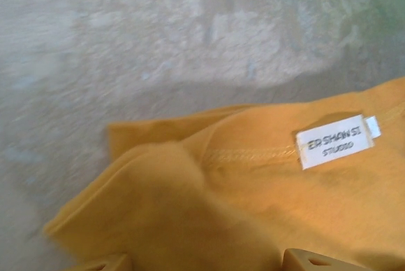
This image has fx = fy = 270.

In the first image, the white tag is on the right.
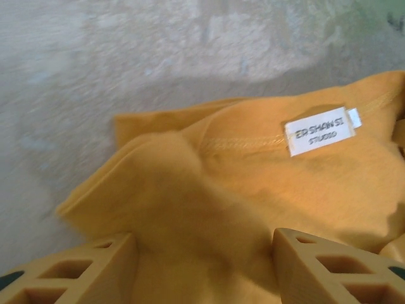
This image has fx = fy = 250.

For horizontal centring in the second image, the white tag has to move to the left.
